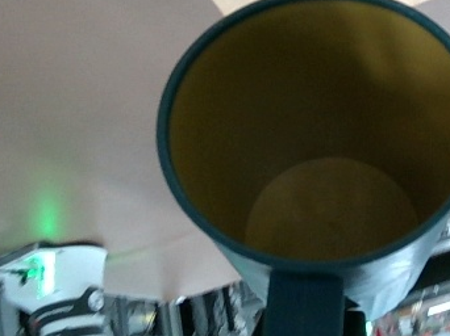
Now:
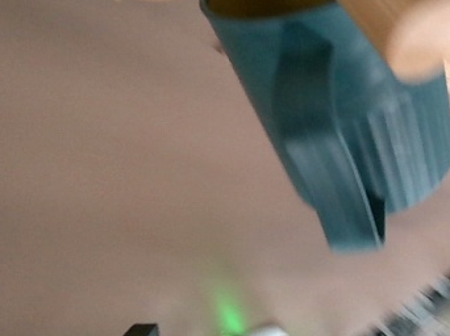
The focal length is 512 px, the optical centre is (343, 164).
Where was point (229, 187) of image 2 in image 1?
[57, 28]
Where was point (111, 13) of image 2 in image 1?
out of view
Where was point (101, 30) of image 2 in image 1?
out of view
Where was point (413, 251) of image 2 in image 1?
hidden
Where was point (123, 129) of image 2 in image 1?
out of view
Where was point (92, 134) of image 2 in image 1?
out of view
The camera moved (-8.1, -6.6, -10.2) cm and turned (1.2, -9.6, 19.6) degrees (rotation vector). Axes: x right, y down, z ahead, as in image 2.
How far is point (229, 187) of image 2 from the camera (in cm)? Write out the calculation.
Same point in image 1: (57, 28)
Lens distortion: small
Without the rotation = (57, 28) rotated by (-1.2, 9.6, -19.6) degrees = (136, 131)
Parallax in x = 136 - 229 = -93 px
Pixels from centre = 136 - 343 = -207 px
Depth = (focal length · move right - pixels from centre · move ahead) / parallax = (512 · (-8.1) - (-207) · (-10.2)) / (-93) = (-4147.2 - 2111.4) / (-93) = -6258.6 / (-93) = 67.3 cm
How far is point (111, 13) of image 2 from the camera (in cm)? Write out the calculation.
Same point in image 1: out of view, so can't triangulate
Depth ≈ 39.3 cm
